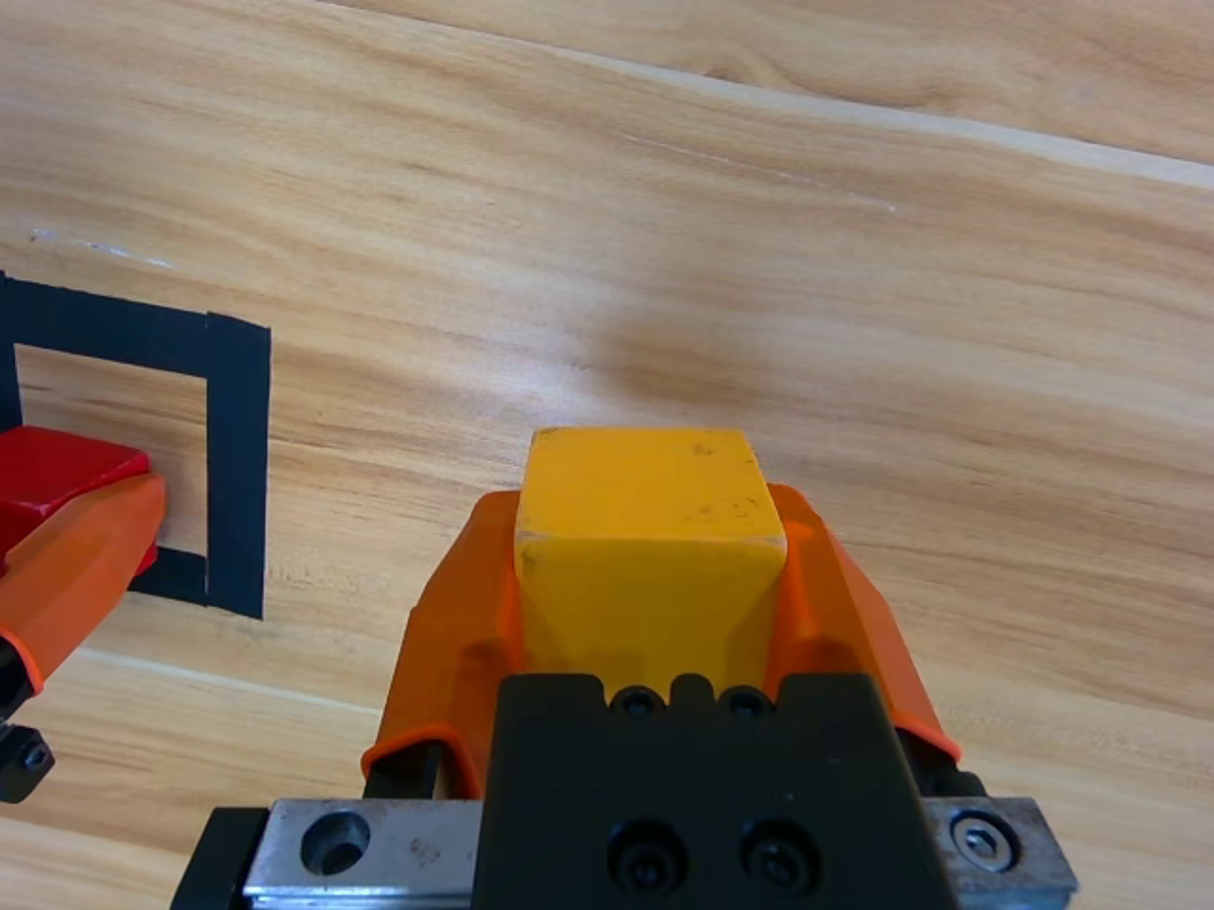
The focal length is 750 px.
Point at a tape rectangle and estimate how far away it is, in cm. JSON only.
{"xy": [238, 465], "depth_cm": 23.7}
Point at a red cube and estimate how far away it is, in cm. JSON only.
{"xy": [57, 473], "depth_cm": 20.8}
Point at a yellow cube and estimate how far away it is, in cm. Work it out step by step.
Position in the image: (649, 548)
Opposite edges: (516, 560), (783, 563)
Span in pixels = sqrt((783 - 516)**2 + (563 - 560)**2) = 267 px
True span ~ 4.1 cm
Depth = focal length * true span / span in pixels = 750 * 4.1 / 267 = 11.5 cm
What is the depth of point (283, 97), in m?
0.198
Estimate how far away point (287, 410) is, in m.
0.229
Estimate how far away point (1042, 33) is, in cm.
17.9
